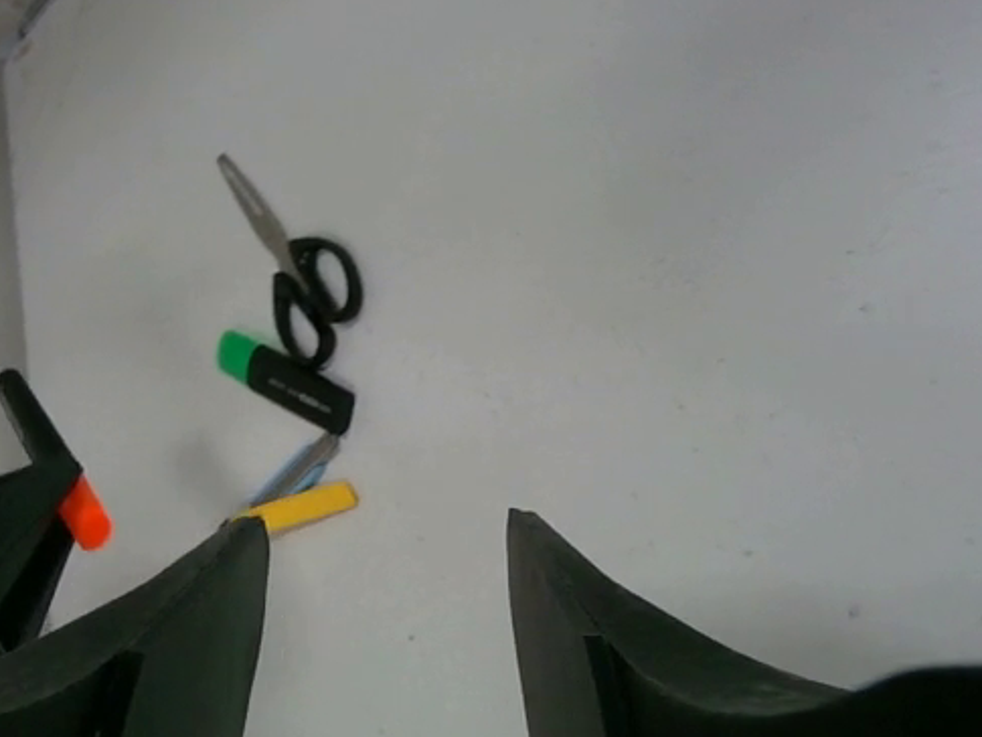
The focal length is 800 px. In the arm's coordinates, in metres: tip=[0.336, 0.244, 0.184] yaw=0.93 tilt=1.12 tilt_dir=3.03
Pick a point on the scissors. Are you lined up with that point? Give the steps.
Scissors: at (300, 290)
Where the gripper would land, going straight down: (749, 487)
Gap right in the image ≈ -0.224 m
Gap up in the image ≈ 0.094 m
Image right, in the arm's axes = (cos(yaw), sin(yaw)) = (cos(0.93), sin(0.93)) = (0.598, 0.802)
Image up, in the arm's axes = (-sin(yaw), cos(yaw)) = (-0.802, 0.598)
Move = gap right × image right + gap up × image up = -0.224 × (0.598, 0.802) + 0.094 × (-0.802, 0.598) = (-0.209, -0.123) m
Target = tip + move = (0.336, 0.244) + (-0.209, -0.123) = (0.127, 0.121) m
Distance to move = √((-0.209)² + (-0.123)²) = 0.243 m
Lined up (within 0.02 m)? 0.243 ≥ 0.02, so no
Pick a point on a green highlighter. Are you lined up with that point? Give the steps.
Green highlighter: at (252, 361)
Where the gripper would land, going straight down: (749, 487)
Gap right in the image ≈ -0.256 m
Gap up in the image ≈ 0.059 m
Image right, in the arm's axes = (cos(yaw), sin(yaw)) = (cos(0.93), sin(0.93)) = (0.598, 0.802)
Image up, in the arm's axes = (-sin(yaw), cos(yaw)) = (-0.802, 0.598)
Move = gap right × image right + gap up × image up = -0.256 × (0.598, 0.802) + 0.059 × (-0.802, 0.598) = (-0.200, -0.170) m
Target = tip + move = (0.336, 0.244) + (-0.200, -0.170) = (0.136, 0.074) m
Distance to move = √((-0.200)² + (-0.170)²) = 0.262 m
Lined up (within 0.02 m)? 0.262 ≥ 0.02, so no
